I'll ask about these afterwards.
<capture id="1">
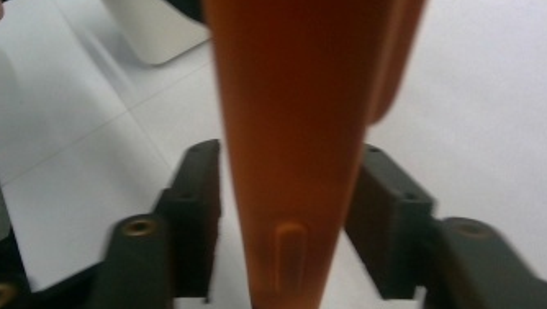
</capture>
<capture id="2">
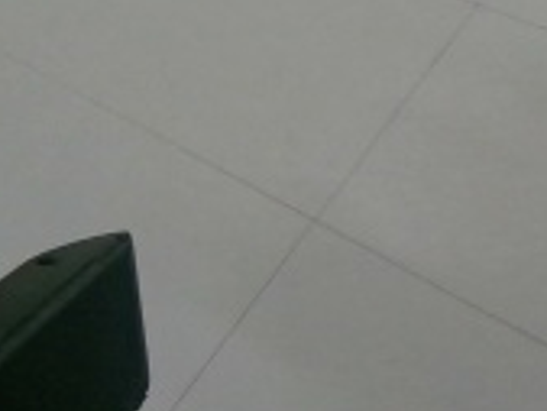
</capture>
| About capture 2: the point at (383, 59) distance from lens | 229 millimetres |
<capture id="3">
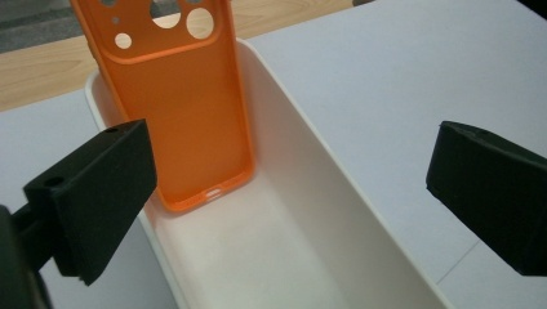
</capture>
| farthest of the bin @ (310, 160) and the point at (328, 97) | the point at (328, 97) |
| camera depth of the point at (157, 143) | 177 millimetres |
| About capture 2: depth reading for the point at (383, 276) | 192 millimetres |
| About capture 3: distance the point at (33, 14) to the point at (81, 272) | 1565 millimetres |
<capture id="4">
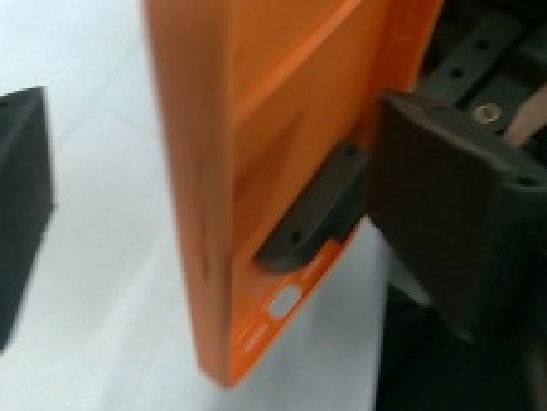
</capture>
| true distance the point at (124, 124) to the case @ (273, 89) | 224 millimetres |
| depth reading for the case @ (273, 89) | 107 millimetres |
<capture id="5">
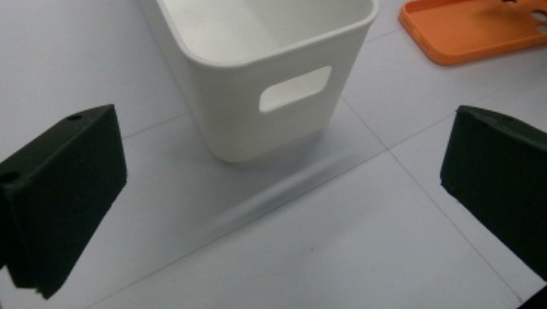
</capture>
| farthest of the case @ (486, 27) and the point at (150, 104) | the case @ (486, 27) |
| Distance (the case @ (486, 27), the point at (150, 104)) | 297 millimetres |
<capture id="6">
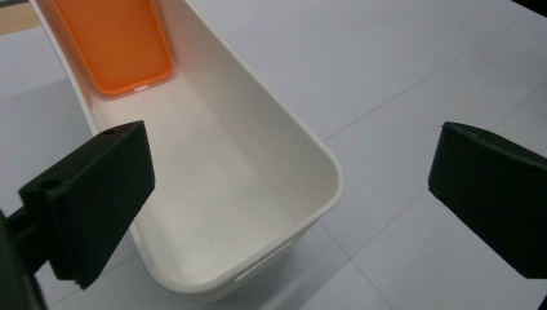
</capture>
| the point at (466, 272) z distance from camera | 214 millimetres |
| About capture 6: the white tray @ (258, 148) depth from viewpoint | 213 millimetres |
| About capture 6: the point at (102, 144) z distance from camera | 71 millimetres |
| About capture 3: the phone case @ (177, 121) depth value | 176 millimetres |
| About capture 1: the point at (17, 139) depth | 267 millimetres |
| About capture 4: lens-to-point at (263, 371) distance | 265 millimetres |
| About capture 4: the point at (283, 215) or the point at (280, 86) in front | the point at (280, 86) |
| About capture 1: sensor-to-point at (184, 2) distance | 92 millimetres |
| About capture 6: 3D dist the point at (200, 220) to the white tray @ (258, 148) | 69 millimetres |
